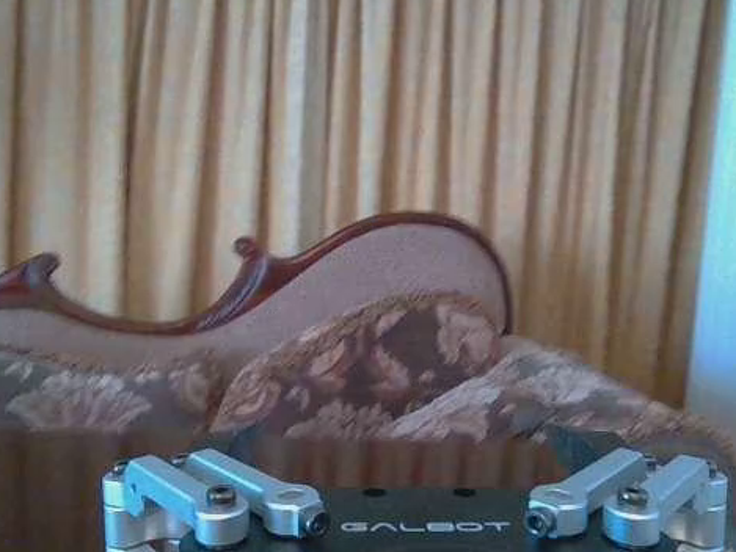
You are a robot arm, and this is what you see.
From where the camera sits, does the spot at x=675, y=278 lie nearer than the spot at x=60, y=413? Reply YES or NO.
NO

The spot at x=338, y=397 closer than 3 meters to the lens? Reply YES or NO.
YES

Estimate the true distance between the spot at x=493, y=314 and the spot at x=338, y=397. Give it in m. No need to be exact.
around 0.6 meters

Say which is more distant from the camera: the spot at x=149, y=83 or the spot at x=120, y=391.
the spot at x=149, y=83

Of the two, the spot at x=102, y=303 and the spot at x=493, y=314, which one is farther back?
the spot at x=102, y=303

For the log: distance between the spot at x=102, y=303 and the spot at x=149, y=83, in m? No need to be exact.
around 0.8 meters

